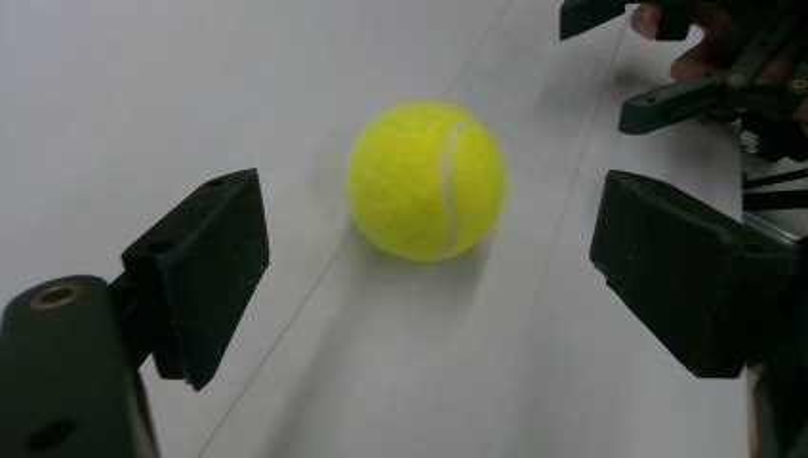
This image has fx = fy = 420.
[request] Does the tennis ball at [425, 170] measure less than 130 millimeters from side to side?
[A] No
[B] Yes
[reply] B
